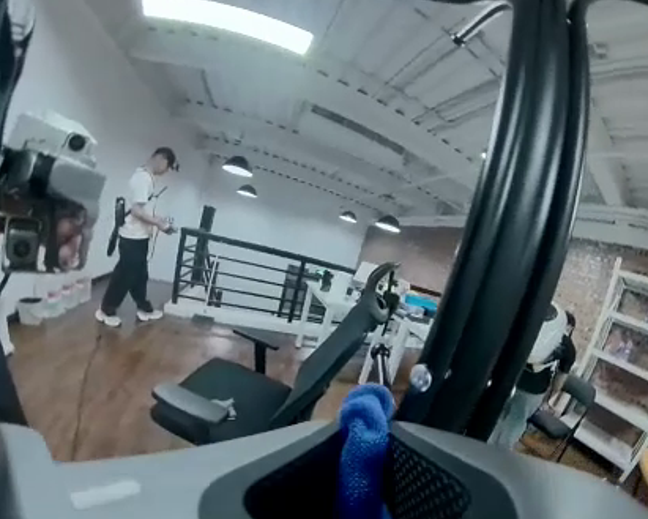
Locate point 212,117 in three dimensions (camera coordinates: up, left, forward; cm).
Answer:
(256.4, 203.1, 401.8)

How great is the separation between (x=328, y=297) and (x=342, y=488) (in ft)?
6.18

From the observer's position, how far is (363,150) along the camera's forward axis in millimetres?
3425

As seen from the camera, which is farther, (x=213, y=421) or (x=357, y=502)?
(x=213, y=421)

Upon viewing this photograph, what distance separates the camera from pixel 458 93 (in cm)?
190.9

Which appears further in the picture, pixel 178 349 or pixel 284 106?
pixel 284 106

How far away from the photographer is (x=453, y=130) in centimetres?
250.1

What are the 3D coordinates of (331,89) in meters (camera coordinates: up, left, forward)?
(1.926, -0.030, 2.509)

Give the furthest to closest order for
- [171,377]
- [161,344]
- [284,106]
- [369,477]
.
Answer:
[284,106], [161,344], [171,377], [369,477]

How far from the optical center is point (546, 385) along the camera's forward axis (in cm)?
82.5

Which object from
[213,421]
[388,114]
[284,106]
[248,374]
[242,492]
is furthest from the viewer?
[284,106]

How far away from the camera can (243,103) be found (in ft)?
11.67

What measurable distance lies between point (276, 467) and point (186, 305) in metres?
3.10

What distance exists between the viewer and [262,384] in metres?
1.00

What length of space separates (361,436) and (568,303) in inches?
142.46

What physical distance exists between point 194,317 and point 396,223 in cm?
379.8

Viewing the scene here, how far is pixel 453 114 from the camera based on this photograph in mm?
2242

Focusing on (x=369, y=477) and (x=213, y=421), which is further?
(x=213, y=421)

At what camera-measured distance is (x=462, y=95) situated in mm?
1899

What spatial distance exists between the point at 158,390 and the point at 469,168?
12.910ft

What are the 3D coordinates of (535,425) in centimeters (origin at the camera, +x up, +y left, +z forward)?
(-110.7, -145.0, 99.2)

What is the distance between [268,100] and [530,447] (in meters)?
5.13

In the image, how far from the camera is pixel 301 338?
108.28 inches
